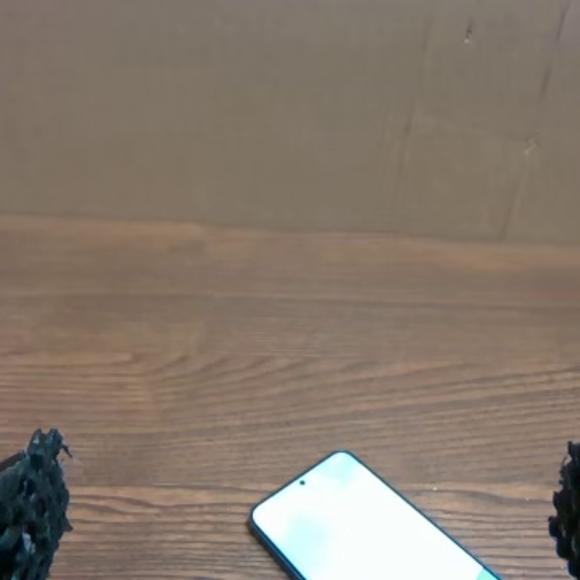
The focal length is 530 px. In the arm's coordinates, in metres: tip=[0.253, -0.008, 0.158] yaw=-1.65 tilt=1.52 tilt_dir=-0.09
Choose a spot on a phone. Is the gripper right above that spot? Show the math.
Phone: at (337, 526)
Where the gripper would land: below the picture
Error right in the picture ≈ 0.029 m
Error up in the picture ≈ 0.112 m
Picture right, in the arm's axes = (cos(yaw), sin(yaw)) = (cos(-1.65), sin(-1.65)) = (-0.079, -0.997)
Picture up, in the arm's axes = (-sin(yaw), cos(yaw)) = (0.997, -0.079)
Move = error right × picture right + error up × picture up = 0.029 × (-0.079, -0.997) + 0.112 × (0.997, -0.079) = (0.109, -0.038) m
New position = tip + move = (0.253, -0.008) + (0.109, -0.038) = (0.362, -0.046) m
Distance to move = √(0.109² + (-0.038)²) = 0.115 m
Lined up (within 0.02 m)? 0.115 ≥ 0.02, so no
